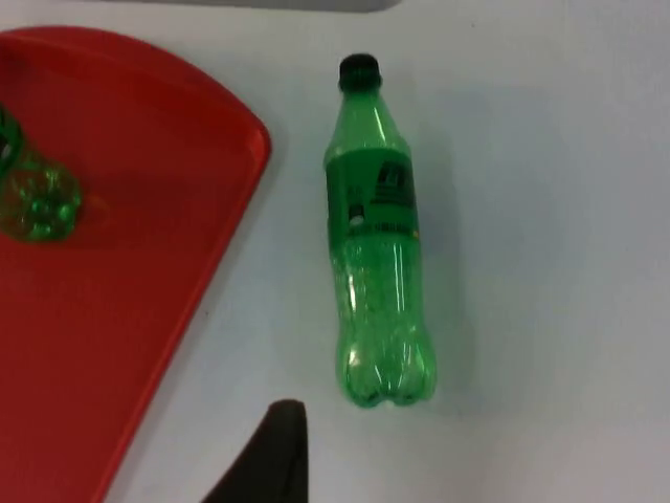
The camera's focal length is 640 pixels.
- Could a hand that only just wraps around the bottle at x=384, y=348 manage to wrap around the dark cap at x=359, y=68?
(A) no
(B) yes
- (B) yes
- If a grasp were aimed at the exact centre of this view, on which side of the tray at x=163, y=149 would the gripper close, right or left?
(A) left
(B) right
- (B) right
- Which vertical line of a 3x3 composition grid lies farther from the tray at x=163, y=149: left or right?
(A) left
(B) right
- (B) right
